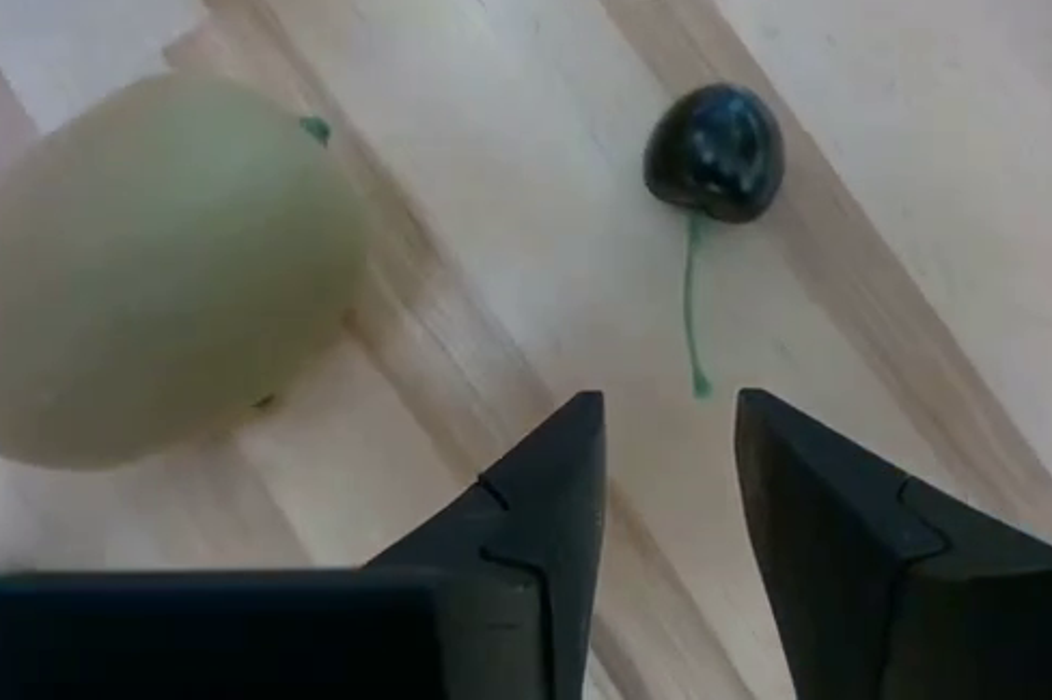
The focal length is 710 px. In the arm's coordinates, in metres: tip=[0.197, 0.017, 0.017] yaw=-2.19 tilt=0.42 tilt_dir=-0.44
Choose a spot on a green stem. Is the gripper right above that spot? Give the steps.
Green stem: at (690, 313)
Spot straight below the gripper: (685, 411)
Gap right in the image ≈ 0.001 m
Gap up in the image ≈ 0.019 m
Image right, in the arm's axes = (cos(yaw), sin(yaw)) = (cos(-2.19), sin(-2.19)) = (-0.580, -0.814)
Image up, in the arm's axes = (-sin(yaw), cos(yaw)) = (0.814, -0.580)
Move = gap right × image right + gap up × image up = 0.001 × (-0.580, -0.814) + 0.019 × (0.814, -0.580) = (0.015, -0.012) m
Goal = tip + move = (0.197, 0.017) + (0.015, -0.012) = (0.212, 0.005) m
Length of the move = √(0.015² + (-0.012)²) = 0.019 m
Lined up (within 0.02 m)? 0.019 < 0.02, so yes
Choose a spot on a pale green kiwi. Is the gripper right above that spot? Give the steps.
Pale green kiwi: at (139, 270)
Spot straight below the gripper: (685, 411)
Gap right in the image ≈ -0.077 m
Gap up in the image ≈ 0.022 m
Image right, in the arm's axes = (cos(yaw), sin(yaw)) = (cos(-2.19), sin(-2.19)) = (-0.580, -0.814)
Image up, in the arm's axes = (-sin(yaw), cos(yaw)) = (0.814, -0.580)
Move = gap right × image right + gap up × image up = -0.077 × (-0.580, -0.814) + 0.022 × (0.814, -0.580) = (0.063, 0.050) m
Goal = tip + move = (0.197, 0.017) + (0.063, 0.050) = (0.260, 0.067) m
Length of the move = √(0.063² + 0.050²) = 0.080 m
Lined up (within 0.02 m)? 0.080 ≥ 0.02, so no
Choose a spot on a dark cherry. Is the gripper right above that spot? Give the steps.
Dark cherry: at (716, 151)
Spot straight below the gripper: (685, 411)
Gap right in the image ≈ 0.005 m
Gap up in the image ≈ 0.046 m
Image right, in the arm's axes = (cos(yaw), sin(yaw)) = (cos(-2.19), sin(-2.19)) = (-0.580, -0.814)
Image up, in the arm's axes = (-sin(yaw), cos(yaw)) = (0.814, -0.580)
Move = gap right × image right + gap up × image up = 0.005 × (-0.580, -0.814) + 0.046 × (0.814, -0.580) = (0.035, -0.031) m
Goal = tip + move = (0.197, 0.017) + (0.035, -0.031) = (0.232, -0.014) m
Length of the move = √(0.035² + (-0.031)²) = 0.047 m
Lined up (within 0.02 m)? 0.047 ≥ 0.02, so no
